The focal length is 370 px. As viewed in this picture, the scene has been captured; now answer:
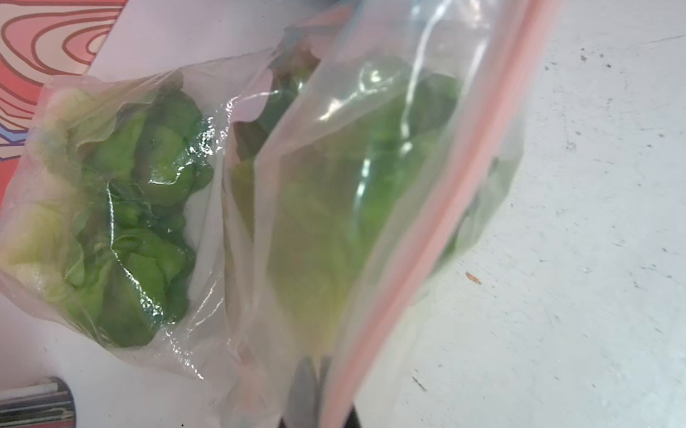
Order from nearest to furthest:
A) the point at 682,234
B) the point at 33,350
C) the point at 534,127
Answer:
the point at 682,234 → the point at 534,127 → the point at 33,350

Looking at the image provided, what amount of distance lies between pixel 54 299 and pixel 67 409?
0.440ft

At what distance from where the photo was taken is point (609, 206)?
22.2cm

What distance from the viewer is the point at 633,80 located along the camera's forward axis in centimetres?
22.7

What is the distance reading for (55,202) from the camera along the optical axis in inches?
10.61

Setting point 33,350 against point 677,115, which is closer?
point 677,115

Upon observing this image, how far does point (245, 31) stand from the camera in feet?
1.12

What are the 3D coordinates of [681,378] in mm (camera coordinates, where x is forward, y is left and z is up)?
(203, -162, -73)

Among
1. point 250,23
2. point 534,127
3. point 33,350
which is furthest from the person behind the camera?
point 33,350

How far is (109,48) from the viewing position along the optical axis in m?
0.42

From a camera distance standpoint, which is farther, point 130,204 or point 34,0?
point 34,0

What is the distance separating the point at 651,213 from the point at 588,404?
10.0 cm

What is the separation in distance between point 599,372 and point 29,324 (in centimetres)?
49.0

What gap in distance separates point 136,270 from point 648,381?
0.31 m

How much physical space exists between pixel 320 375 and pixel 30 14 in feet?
1.74

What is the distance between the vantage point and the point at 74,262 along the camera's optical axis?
0.24 m

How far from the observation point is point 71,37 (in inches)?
16.87

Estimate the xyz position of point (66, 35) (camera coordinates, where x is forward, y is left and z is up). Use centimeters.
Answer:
(42.4, 34.8, 21.0)

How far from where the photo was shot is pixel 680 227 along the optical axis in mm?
211

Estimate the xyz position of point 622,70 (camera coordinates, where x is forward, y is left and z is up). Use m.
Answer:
(0.229, -0.166, 0.081)

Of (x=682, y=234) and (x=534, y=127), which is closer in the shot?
(x=682, y=234)

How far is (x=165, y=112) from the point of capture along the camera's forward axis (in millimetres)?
269

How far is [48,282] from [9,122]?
30.1 cm
